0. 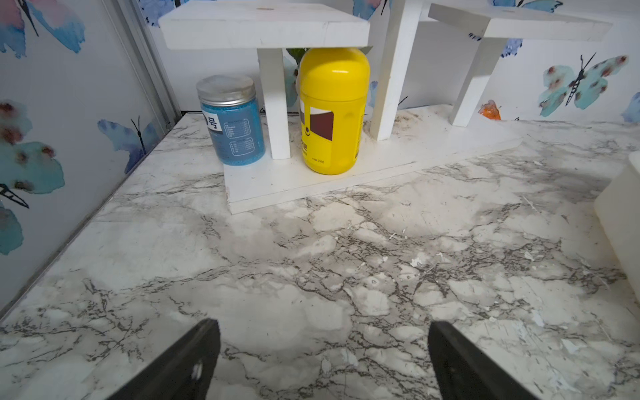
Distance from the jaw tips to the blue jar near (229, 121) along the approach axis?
194 mm

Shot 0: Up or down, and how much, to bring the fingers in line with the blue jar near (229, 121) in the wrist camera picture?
53 mm up

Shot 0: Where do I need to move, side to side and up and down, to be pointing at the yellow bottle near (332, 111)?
9 mm to the right, 65 mm up

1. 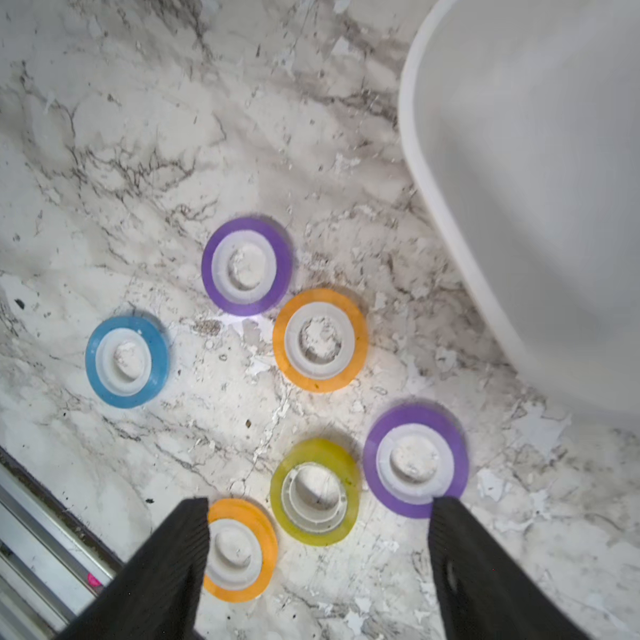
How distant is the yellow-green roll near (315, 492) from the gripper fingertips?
122 mm

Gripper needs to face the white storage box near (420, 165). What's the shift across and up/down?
39 mm to the right, 76 mm up

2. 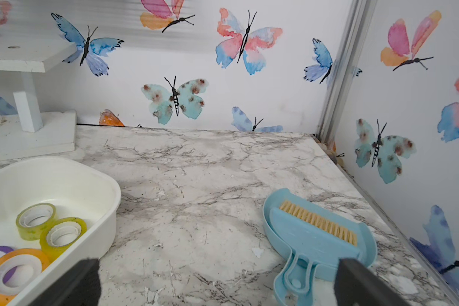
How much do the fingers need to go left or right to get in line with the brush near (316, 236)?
134 mm to the right

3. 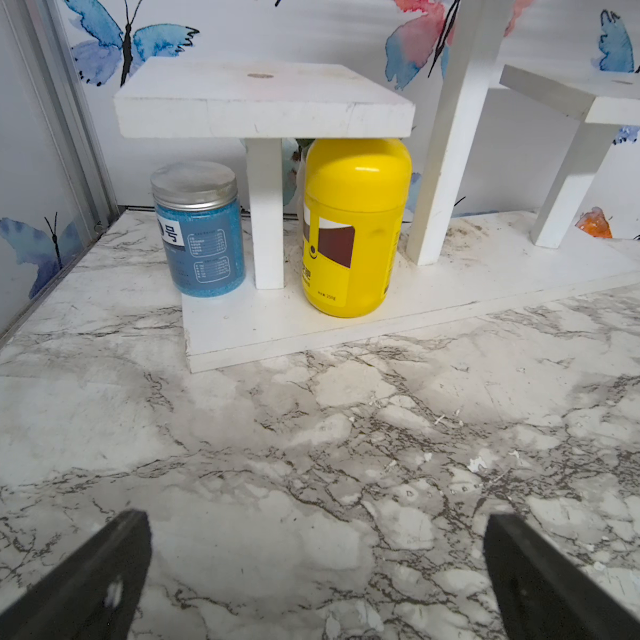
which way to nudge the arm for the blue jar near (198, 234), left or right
left

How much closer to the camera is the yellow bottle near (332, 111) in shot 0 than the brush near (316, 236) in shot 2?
105 mm

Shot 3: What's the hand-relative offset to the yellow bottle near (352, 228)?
24 mm to the right, 35 mm up, 174 mm forward

